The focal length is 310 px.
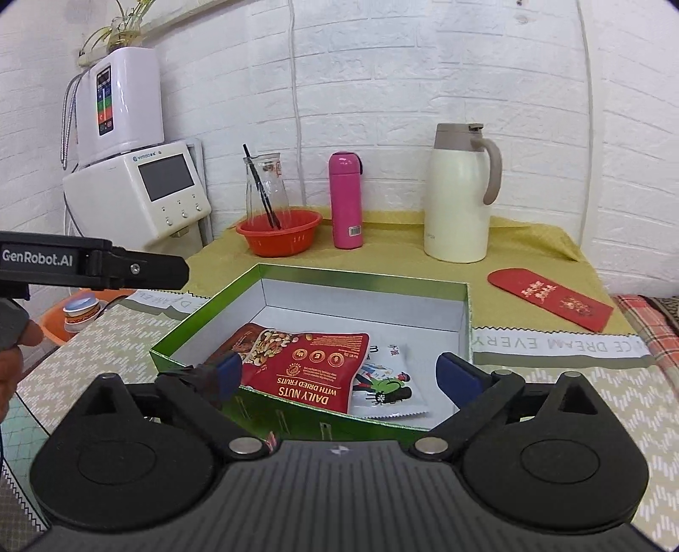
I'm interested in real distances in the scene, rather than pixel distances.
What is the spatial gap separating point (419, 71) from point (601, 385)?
639mm

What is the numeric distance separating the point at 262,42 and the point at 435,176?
0.532 meters

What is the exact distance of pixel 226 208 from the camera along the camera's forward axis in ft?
2.700

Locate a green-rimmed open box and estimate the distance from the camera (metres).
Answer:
(204, 312), 0.333 metres

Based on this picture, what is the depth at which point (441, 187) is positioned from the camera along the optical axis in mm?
543

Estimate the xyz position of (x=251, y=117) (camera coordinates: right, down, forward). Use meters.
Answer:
(-0.220, -0.391, 0.692)

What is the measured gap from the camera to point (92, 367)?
0.323 metres

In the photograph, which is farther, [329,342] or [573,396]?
[329,342]

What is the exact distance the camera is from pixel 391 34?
1.717 ft

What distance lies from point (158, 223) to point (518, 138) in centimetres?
81.6

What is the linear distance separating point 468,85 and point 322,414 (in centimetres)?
65.1

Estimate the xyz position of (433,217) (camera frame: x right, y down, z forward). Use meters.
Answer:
(0.177, -0.111, 0.577)

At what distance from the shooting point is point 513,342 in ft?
1.119

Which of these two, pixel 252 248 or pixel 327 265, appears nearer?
pixel 327 265

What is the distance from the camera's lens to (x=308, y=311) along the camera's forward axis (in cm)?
43.5

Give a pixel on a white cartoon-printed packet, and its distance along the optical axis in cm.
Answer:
[388, 382], 27.0 cm

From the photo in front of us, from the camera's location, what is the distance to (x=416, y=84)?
0.562m

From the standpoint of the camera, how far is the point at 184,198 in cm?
72.1

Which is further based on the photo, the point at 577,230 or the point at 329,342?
the point at 577,230
